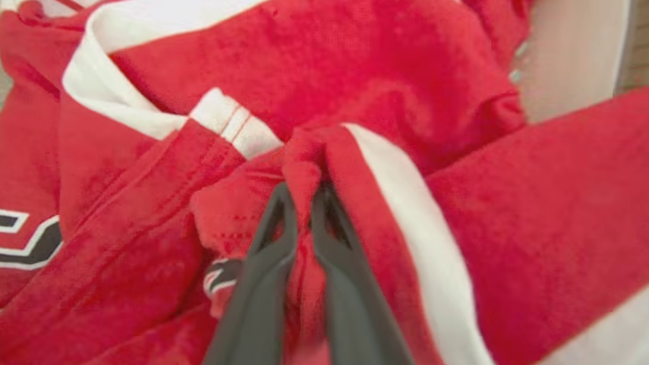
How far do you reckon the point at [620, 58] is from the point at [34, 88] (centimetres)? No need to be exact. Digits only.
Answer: 21
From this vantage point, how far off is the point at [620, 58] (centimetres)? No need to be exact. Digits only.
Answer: 12
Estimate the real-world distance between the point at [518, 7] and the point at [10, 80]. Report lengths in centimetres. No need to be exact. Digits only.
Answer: 21
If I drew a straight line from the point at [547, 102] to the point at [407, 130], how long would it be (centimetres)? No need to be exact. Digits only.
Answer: 6
